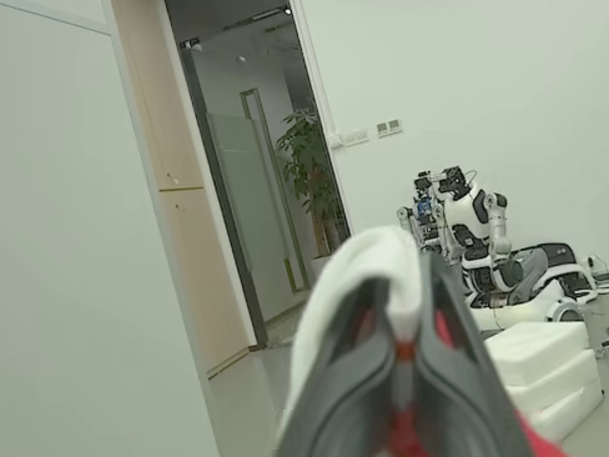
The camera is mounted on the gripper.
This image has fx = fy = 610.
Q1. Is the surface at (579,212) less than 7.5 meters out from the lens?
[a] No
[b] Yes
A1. b

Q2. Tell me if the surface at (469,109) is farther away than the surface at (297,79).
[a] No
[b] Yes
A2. a

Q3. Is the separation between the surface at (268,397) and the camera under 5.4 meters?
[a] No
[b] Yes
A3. b

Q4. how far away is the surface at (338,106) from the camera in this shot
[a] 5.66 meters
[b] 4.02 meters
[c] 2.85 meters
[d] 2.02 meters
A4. b

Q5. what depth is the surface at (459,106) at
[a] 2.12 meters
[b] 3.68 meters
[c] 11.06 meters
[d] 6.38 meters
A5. b

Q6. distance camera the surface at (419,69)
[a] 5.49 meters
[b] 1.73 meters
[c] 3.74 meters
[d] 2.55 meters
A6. c

